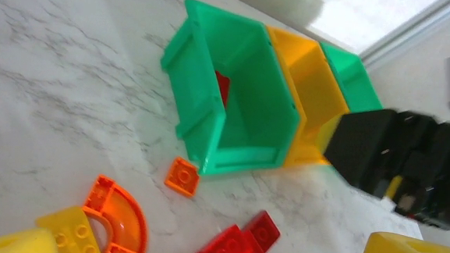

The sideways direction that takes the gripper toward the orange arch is left.
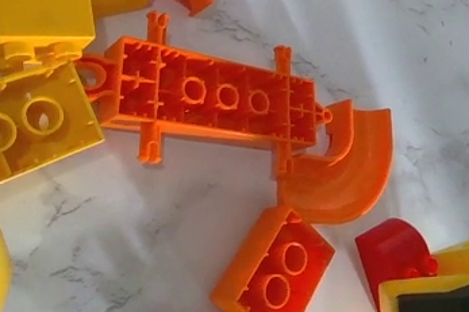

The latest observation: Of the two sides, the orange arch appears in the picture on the right.
